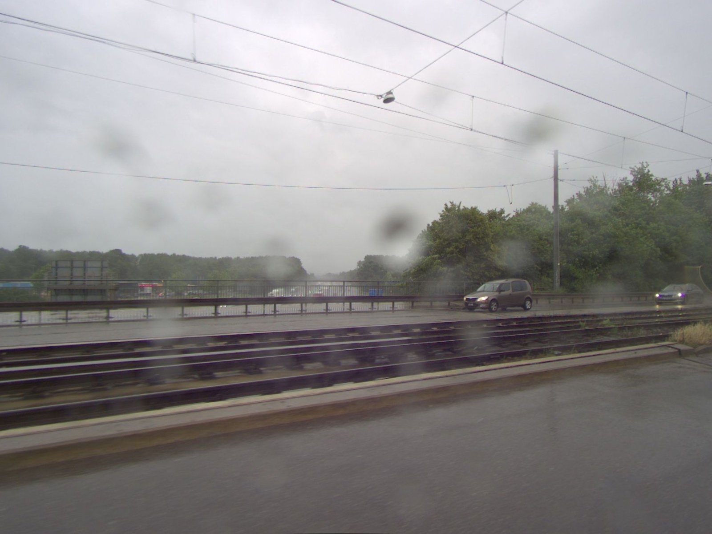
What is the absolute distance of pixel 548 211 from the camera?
4696 cm

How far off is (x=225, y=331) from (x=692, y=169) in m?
86.5

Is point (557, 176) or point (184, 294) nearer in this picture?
point (184, 294)

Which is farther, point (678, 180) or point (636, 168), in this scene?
point (678, 180)

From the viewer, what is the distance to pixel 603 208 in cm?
4946

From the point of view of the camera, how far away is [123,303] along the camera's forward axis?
53.3ft

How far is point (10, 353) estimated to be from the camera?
25.0 ft

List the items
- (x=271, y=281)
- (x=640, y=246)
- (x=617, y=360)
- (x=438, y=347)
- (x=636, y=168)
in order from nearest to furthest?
(x=617, y=360), (x=438, y=347), (x=271, y=281), (x=640, y=246), (x=636, y=168)

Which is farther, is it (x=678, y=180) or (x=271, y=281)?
(x=678, y=180)

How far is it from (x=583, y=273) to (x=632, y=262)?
27.4ft

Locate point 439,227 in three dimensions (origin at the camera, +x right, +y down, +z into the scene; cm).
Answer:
(710, -325, 3768)

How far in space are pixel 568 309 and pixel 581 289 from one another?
1630cm

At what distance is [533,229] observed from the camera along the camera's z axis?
1577 inches

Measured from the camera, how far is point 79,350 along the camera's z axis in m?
8.14

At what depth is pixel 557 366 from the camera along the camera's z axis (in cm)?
662

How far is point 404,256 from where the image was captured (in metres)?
38.2

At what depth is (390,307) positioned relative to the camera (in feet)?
72.4

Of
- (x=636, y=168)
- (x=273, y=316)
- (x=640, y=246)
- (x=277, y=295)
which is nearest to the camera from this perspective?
(x=273, y=316)

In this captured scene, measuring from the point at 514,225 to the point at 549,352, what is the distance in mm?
37301

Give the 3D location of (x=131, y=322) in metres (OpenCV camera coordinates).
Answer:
(-6.99, 1.67, 13.49)

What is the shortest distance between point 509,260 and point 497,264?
2.14 meters

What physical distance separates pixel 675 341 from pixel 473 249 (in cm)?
2776

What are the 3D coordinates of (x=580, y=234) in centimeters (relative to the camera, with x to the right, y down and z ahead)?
(2031, -283, 4019)
